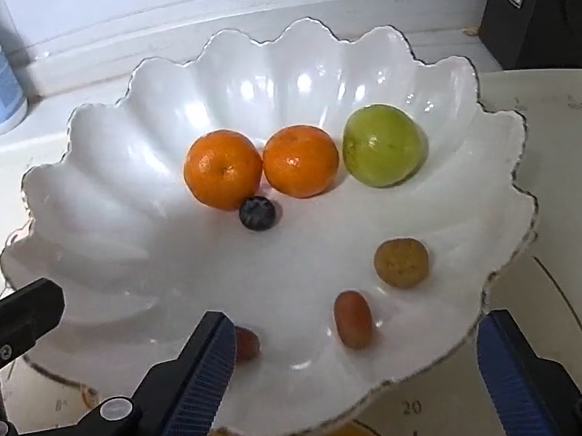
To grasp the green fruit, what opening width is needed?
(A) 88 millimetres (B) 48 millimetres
B
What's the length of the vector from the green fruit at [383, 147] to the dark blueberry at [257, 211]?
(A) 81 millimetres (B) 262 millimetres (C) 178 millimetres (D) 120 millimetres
A
